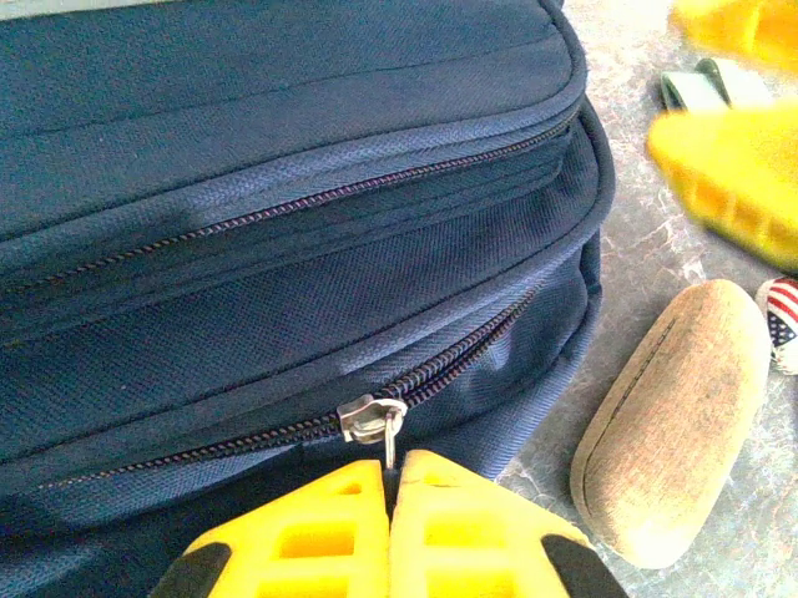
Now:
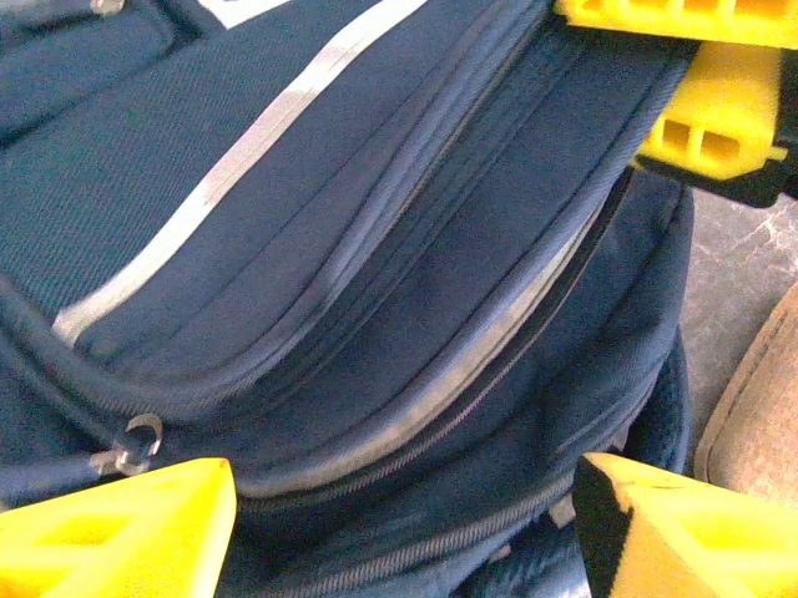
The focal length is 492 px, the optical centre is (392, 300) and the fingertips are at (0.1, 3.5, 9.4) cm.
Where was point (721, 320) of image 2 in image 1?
[614, 318]
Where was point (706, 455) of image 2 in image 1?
[584, 461]
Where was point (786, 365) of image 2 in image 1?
[671, 375]
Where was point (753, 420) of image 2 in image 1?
[634, 429]
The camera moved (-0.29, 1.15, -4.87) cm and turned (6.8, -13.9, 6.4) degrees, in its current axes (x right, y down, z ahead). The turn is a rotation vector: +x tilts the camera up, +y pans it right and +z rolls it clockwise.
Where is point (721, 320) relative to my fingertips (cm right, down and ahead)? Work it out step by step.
In image 1: (614, 318)
Lens distortion: small
Without the rotation = (614, 318) rotated by (-6.8, 13.9, -6.4) degrees = (786, 348)
Disparity in x = 786 - 721 = 65 px
Pixels from centre = 786 - 392 = 394 px
Depth = (focal length * move right - pixels from centre * move ahead) / disparity = (492 * (-0.29) - 394 * (-4.87)) / 65 = (-142.68 - (-1918.78)) / 65 = 1776.1 / 65 = 27.3 cm
Right of the camera ≈ 18.4 cm
Down from the camera ≈ 1.2 cm
From the fingertips = (right, down, depth) - fingertips = (18.4, 1.2, 27.3) - (0.1, 3.5, 9.4) = (18.3, -2.3, 17.9) cm
Between the fingers? no
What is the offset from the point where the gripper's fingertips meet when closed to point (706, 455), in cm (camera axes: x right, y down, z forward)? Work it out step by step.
In image 1: (584, 461)
Lens distortion: small
Without the rotation = (584, 461) rotated by (-6.8, 13.9, -6.4) degrees = (779, 524)
Disparity in x = 779 - 706 = 73 px
Pixels from centre = 779 - 392 = 387 px
Depth = (focal length * move right - pixels from centre * move ahead) / disparity = (492 * (-0.29) - 387 * (-4.87)) / 73 = (-142.68 - (-1884.69)) / 73 = 1742.01 / 73 = 23.9 cm
Right of the camera ≈ 15.5 cm
Down from the camera ≈ 7.6 cm
From the fingertips = (right, down, depth) - fingertips = (15.5, 7.6, 23.9) - (0.1, 3.5, 9.4) = (15.4, 4.1, 14.5) cm
Between the fingers? no
